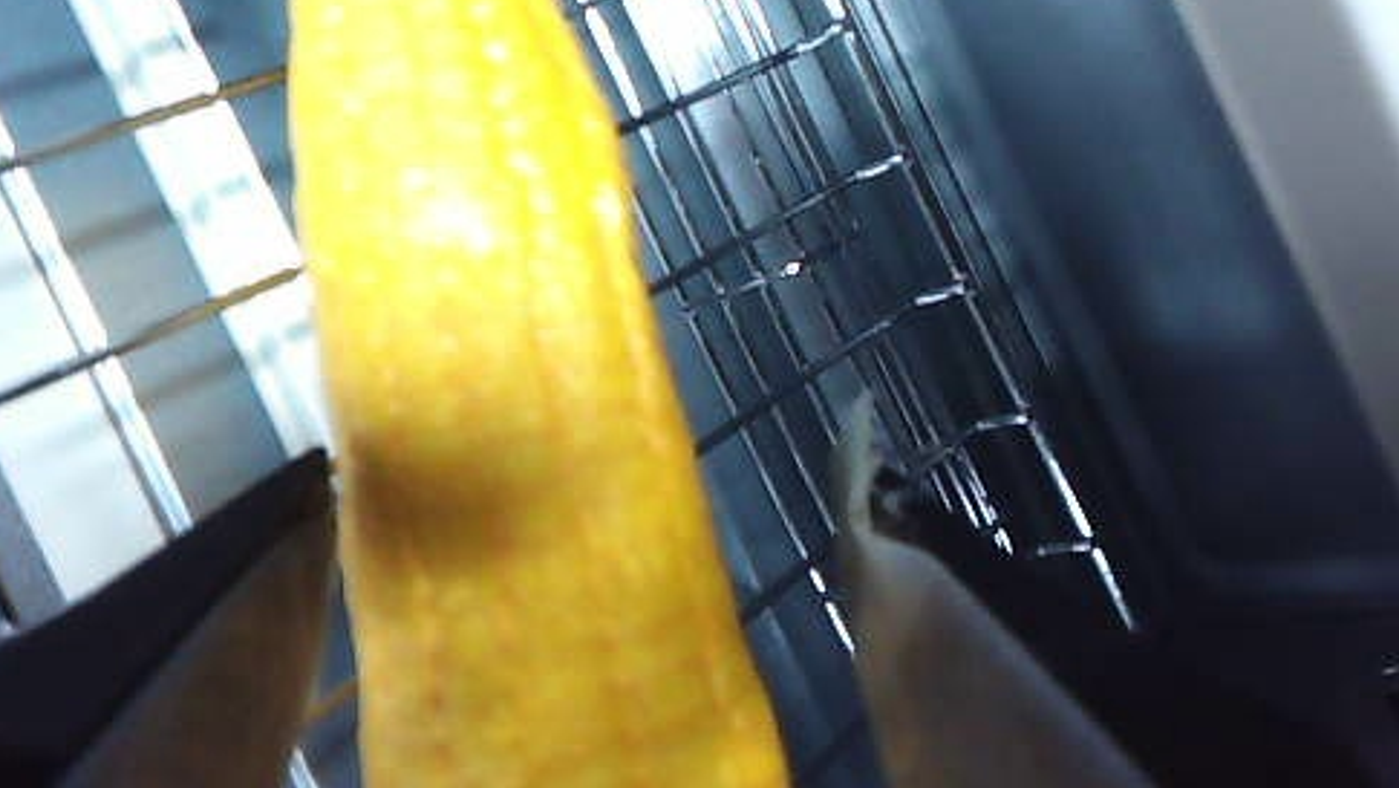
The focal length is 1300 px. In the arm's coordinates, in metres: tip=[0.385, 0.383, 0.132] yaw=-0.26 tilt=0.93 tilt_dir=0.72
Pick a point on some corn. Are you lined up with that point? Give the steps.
Corn: pixel (503, 411)
Going straight down, the gripper lands at: (595, 483)
Offset right in the image ≈ -0.015 m
Offset up in the image ≈ 0.004 m
Image right, in the arm's axes = (cos(yaw), sin(yaw)) = (cos(-0.26), sin(-0.26)) = (0.966, -0.257)
Image up, in the arm's axes = (-sin(yaw), cos(yaw)) = (0.257, 0.966)
Move = offset right · image right + offset up · image up = -0.015 · (0.966, -0.257) + 0.004 · (0.257, 0.966) = (-0.013, 0.008) m
Goal = tip + move = (0.385, 0.383) + (-0.013, 0.008) = (0.372, 0.391) m
Distance to move = √((-0.013)² + 0.008²) = 0.015 m
Lined up (within 0.02 m)? 0.015 < 0.02, so yes
